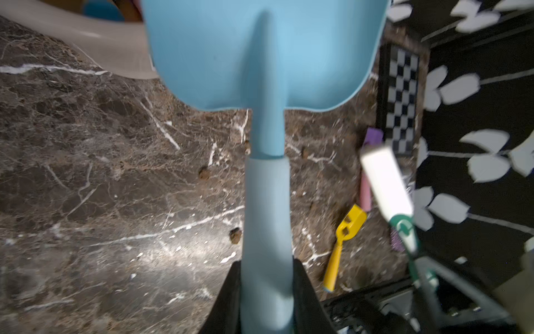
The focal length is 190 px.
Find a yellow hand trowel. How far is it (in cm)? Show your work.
Position in the image: (355, 218)
Endpoints: (323, 285), (359, 207)
Size in the image = sqrt((359 - 323)^2 + (285 - 207)^2) = 86 px
Actual size ≈ 20.0 cm
Depth = focal length * actual size / size in the image = 190 * 20.0 / 86 = 44.2 cm
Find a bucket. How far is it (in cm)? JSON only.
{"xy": [114, 43], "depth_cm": 12.3}
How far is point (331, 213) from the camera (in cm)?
47.0
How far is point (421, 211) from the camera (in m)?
0.668
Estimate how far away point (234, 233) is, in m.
0.353
